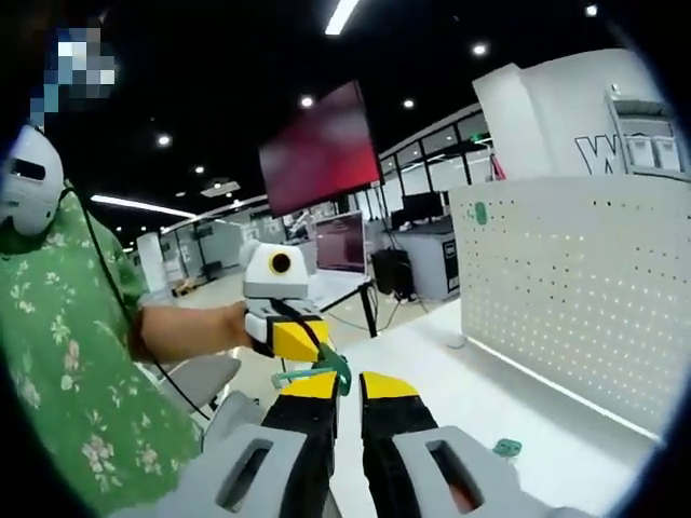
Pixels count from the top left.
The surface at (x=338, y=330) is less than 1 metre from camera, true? no
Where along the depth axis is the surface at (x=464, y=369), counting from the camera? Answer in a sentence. The camera sees the surface at (x=464, y=369) at a depth of 0.41 metres.
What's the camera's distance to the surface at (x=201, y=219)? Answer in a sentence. The surface at (x=201, y=219) appears at a camera distance of 4.99 metres.
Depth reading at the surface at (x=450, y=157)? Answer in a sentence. The surface at (x=450, y=157) sits 3.59 metres from the camera.
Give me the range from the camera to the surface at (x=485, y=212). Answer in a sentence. From the viewpoint of this photo, the surface at (x=485, y=212) is 0.36 metres away.
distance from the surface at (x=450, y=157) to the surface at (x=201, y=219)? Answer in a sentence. The distance from the surface at (x=450, y=157) to the surface at (x=201, y=219) is 6.00 metres.
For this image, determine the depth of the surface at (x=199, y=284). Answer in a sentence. The estimated depth of the surface at (x=199, y=284) from the camera is 5.13 metres.
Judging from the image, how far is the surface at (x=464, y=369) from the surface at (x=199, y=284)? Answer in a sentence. distance from the surface at (x=464, y=369) to the surface at (x=199, y=284) is roughly 6.36 metres
